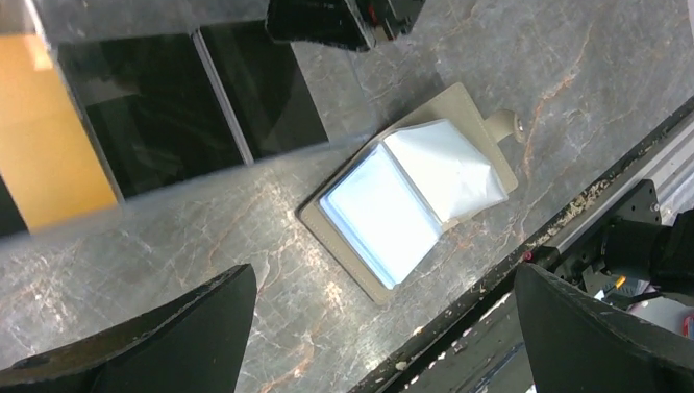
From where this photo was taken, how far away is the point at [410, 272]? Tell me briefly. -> The point at [410, 272] appears at a camera distance of 0.374 m.
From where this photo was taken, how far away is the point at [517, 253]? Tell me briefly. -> The point at [517, 253] appears at a camera distance of 0.433 m.
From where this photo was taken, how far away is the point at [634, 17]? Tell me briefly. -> The point at [634, 17] appears at a camera distance of 0.482 m.
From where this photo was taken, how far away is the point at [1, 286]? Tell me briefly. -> The point at [1, 286] appears at a camera distance of 0.256 m.
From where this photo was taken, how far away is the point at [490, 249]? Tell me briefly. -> The point at [490, 249] appears at a camera distance of 0.413 m.
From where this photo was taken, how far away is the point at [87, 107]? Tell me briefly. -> The point at [87, 107] appears at a camera distance of 0.261 m.
